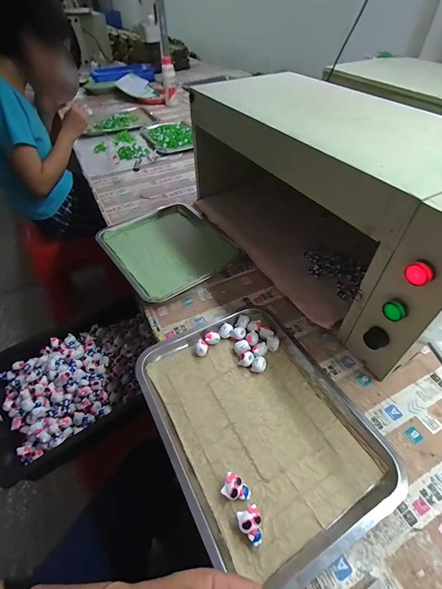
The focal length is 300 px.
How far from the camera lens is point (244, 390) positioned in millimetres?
459

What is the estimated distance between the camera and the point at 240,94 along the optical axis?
0.66 meters

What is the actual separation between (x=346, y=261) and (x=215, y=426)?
0.43 m

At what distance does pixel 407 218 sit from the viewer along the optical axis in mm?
337

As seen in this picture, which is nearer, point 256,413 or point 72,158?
point 256,413

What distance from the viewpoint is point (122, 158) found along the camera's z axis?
3.509 feet

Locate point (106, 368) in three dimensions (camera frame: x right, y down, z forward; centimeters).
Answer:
(-25.7, 16.6, 66.3)

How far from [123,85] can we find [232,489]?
179.8cm

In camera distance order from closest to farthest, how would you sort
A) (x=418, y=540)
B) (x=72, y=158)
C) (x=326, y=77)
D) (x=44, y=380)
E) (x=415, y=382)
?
1. (x=418, y=540)
2. (x=415, y=382)
3. (x=44, y=380)
4. (x=326, y=77)
5. (x=72, y=158)

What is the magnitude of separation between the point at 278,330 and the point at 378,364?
0.16m

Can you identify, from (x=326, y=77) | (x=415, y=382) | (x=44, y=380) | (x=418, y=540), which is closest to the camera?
(x=418, y=540)

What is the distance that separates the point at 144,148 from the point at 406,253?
1.05 m

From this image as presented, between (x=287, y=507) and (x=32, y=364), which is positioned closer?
(x=287, y=507)

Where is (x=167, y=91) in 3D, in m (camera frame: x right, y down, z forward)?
(-0.273, -1.044, 1.520)

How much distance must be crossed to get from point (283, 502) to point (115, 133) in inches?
56.19

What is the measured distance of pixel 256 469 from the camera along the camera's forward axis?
387 millimetres

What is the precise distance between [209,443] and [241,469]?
0.05 meters

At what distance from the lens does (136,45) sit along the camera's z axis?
7.033 ft

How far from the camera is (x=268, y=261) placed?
0.64 m

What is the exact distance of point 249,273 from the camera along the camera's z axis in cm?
64.5

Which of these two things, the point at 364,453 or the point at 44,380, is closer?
the point at 364,453

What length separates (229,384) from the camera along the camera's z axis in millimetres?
466

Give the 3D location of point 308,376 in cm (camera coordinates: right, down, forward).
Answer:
(14.0, 13.2, 47.3)
